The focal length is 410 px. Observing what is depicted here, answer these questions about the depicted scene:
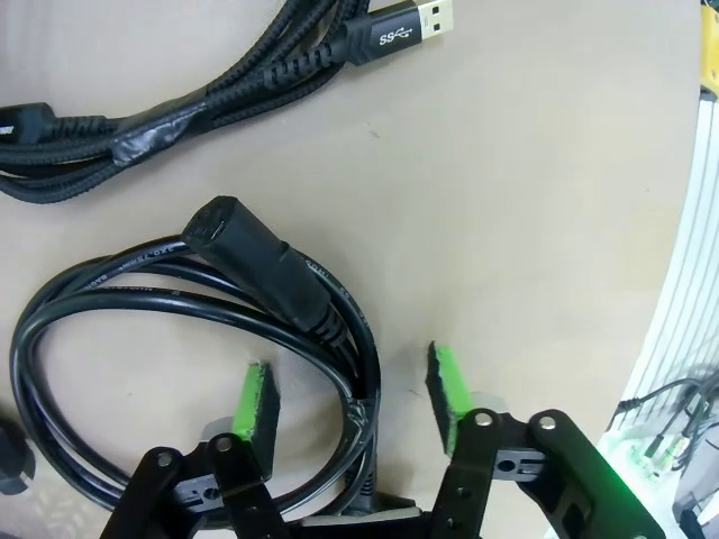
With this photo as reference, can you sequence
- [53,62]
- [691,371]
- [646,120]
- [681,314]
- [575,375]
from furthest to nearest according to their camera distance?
[691,371]
[681,314]
[575,375]
[646,120]
[53,62]

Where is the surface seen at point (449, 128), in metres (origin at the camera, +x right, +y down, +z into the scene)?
(0.029, -0.048, 0.126)

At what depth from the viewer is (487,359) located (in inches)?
6.54

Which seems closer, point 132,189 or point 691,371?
point 132,189

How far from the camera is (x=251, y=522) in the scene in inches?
2.81

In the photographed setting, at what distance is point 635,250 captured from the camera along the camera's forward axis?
0.159 metres

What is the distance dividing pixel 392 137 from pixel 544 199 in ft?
0.207

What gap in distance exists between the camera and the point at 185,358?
144 mm

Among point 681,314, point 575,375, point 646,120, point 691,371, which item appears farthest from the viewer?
point 691,371

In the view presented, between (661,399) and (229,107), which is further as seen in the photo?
(661,399)

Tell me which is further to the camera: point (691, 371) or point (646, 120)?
point (691, 371)

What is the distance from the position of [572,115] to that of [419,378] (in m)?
0.121

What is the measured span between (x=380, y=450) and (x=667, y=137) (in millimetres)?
197

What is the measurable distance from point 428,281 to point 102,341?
12.8 cm

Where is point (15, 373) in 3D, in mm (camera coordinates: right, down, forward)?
(-145, 41, 123)

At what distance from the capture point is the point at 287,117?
0.385ft

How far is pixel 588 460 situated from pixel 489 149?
10.2 centimetres

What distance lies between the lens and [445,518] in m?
0.071

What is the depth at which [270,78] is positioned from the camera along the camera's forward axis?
0.319 ft

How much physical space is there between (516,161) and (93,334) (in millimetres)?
171

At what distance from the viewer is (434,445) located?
0.598 ft

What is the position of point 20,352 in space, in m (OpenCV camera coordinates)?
(-0.136, 0.031, 0.121)

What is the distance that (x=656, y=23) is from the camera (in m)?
0.117
